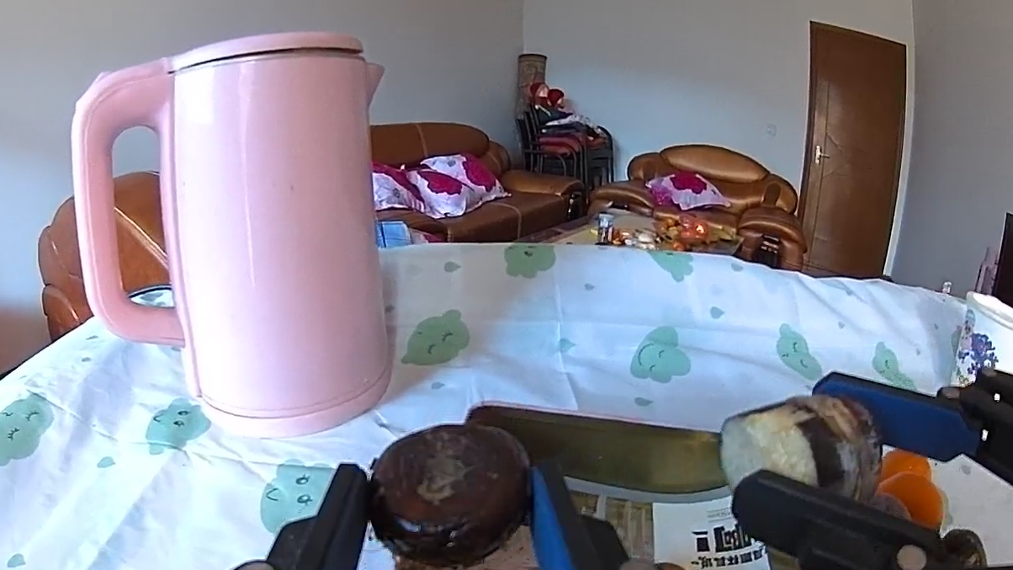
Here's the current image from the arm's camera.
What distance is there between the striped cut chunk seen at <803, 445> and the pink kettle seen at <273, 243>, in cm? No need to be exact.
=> 25 centimeters.
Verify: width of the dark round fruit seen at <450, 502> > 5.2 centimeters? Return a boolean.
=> False
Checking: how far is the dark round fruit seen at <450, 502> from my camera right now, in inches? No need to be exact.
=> 4 inches.
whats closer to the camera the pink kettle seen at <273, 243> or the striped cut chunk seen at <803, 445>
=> The striped cut chunk.
